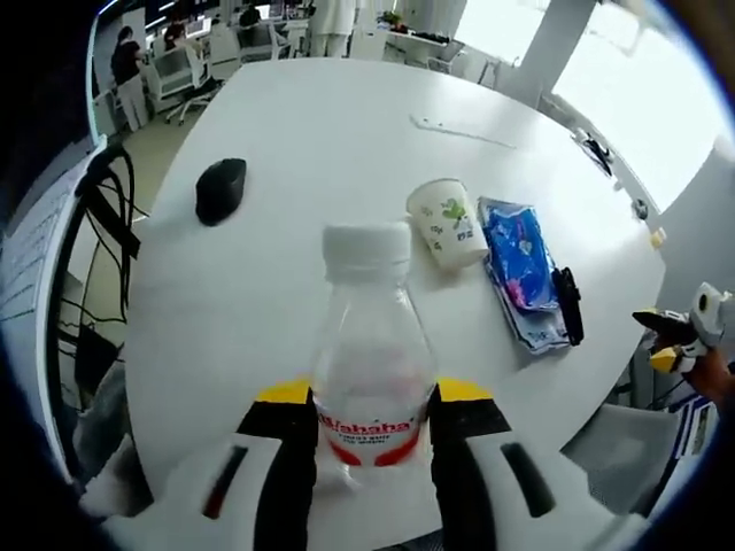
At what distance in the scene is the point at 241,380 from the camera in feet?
0.55

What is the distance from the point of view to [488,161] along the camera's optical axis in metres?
0.40

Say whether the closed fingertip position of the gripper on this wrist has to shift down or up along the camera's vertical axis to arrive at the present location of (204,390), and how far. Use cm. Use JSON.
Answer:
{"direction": "down", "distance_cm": 5.1}

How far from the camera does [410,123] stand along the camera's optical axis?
40.5cm

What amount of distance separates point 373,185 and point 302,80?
459mm

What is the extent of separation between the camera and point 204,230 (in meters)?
0.22

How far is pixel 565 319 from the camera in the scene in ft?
0.67

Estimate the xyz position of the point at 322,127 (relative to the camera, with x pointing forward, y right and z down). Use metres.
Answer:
(0.346, -0.087, -0.243)

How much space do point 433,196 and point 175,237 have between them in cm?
29.3

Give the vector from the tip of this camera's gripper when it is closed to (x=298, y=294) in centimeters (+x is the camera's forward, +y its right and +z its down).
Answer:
(8.8, -6.6, -3.1)

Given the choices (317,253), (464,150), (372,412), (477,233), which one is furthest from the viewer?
(464,150)

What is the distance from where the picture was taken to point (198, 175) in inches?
10.13

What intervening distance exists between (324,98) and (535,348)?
568 mm

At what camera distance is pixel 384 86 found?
500 mm

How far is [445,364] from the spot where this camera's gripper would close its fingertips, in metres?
0.11

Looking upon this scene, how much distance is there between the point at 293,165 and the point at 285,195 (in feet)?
0.19

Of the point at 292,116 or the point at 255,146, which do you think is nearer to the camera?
the point at 255,146

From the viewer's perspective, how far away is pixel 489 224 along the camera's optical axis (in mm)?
275

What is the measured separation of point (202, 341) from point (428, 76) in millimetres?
1006

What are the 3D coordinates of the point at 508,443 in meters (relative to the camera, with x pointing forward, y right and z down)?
(0.052, 0.042, 0.053)

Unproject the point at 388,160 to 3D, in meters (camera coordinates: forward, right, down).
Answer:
(0.328, 0.022, -0.166)

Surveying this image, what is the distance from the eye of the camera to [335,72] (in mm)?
522

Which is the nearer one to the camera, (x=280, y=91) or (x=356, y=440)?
(x=356, y=440)

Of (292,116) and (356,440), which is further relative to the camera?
(292,116)

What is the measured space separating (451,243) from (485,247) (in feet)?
0.11

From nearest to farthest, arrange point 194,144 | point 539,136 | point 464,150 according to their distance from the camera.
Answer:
point 194,144 < point 464,150 < point 539,136

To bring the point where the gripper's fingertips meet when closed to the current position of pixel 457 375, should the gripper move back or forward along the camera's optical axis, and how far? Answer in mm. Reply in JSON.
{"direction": "forward", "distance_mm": 78}
